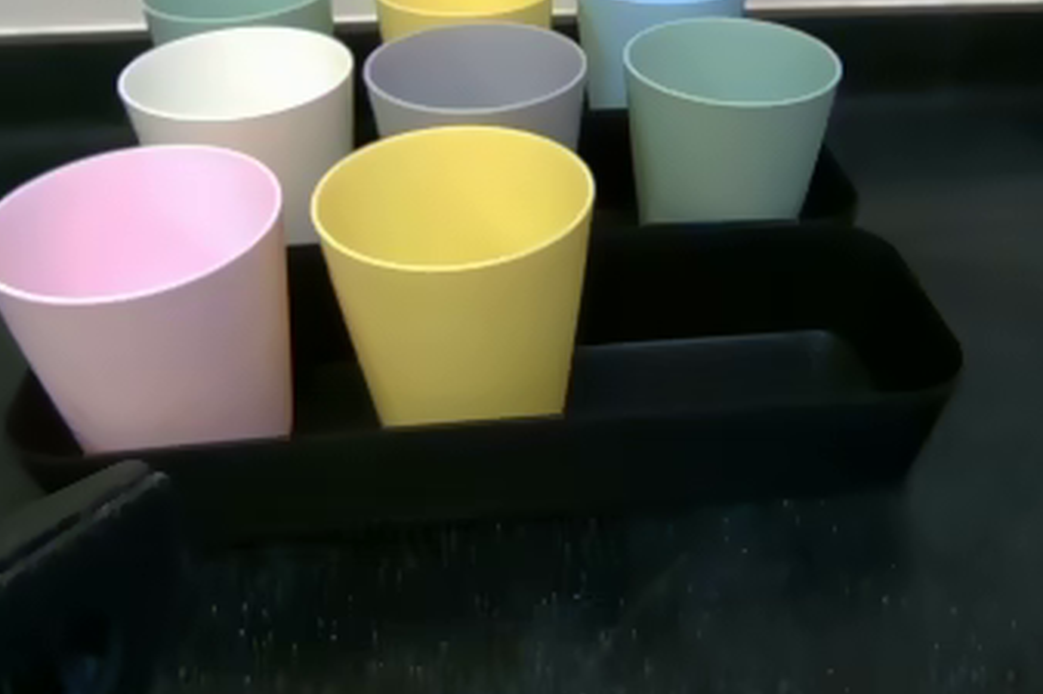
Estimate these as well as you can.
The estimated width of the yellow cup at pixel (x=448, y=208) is 2.5 in.
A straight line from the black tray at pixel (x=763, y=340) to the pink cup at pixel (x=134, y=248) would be 8.1 in long.
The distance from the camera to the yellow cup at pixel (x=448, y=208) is 11.8 in.
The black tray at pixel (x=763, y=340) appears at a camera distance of 14.0 in.
